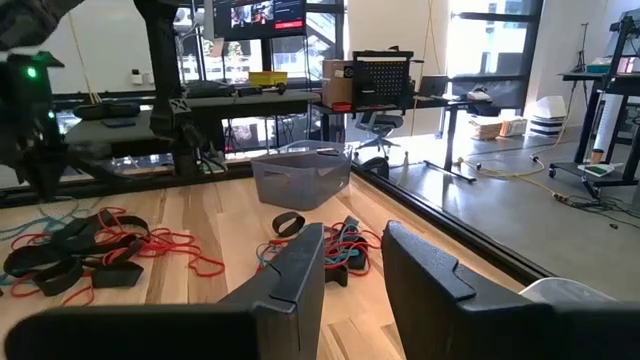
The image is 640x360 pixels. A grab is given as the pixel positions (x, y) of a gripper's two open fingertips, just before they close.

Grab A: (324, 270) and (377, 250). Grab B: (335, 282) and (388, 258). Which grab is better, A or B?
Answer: A

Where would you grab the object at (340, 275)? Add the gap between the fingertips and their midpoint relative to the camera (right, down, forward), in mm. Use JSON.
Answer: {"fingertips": [[324, 253], [377, 253]], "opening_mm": 70, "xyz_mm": [33, 95, 431]}

